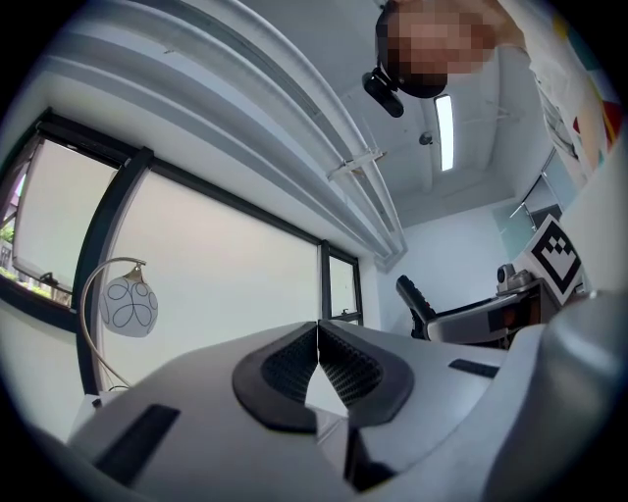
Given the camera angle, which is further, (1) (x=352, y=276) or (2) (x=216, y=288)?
(1) (x=352, y=276)

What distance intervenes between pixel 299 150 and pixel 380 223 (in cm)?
129.2

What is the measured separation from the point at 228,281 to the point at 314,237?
3.206ft

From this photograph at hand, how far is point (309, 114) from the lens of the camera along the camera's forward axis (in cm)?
133.4

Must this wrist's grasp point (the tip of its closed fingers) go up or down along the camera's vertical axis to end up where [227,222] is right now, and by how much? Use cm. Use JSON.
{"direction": "up", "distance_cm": 24.5}

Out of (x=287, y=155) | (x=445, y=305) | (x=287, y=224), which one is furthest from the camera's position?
(x=445, y=305)

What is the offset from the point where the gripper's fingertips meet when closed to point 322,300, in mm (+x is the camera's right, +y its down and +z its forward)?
(70, 457, 1349)

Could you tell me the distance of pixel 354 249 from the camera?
1.984 m

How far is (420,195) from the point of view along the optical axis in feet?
9.272

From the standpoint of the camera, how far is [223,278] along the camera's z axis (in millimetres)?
804

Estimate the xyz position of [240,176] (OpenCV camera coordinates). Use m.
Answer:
(-0.433, -0.433, 0.767)

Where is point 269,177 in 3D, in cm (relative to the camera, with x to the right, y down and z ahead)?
(-27.6, -44.2, 82.8)

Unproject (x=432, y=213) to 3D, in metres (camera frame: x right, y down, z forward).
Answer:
(2.464, -0.783, 2.587)

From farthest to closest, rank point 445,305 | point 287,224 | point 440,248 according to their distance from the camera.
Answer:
point 440,248
point 445,305
point 287,224

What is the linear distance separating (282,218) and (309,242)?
45.5 centimetres

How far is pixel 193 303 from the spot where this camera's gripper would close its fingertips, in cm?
86.8

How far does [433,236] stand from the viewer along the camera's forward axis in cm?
247.5

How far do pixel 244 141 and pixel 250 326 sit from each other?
3.804 feet

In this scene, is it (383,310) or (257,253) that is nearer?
(257,253)

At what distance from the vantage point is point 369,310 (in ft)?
6.586

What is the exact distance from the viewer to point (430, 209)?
262.8cm

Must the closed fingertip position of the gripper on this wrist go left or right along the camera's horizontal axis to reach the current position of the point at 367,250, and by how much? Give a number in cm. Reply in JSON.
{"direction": "right", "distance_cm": 74.6}

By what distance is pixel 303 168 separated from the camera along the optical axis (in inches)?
40.12

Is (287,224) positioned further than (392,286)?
No

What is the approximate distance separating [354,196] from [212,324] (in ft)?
4.678

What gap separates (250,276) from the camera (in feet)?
3.148

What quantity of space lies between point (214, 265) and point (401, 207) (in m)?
3.619
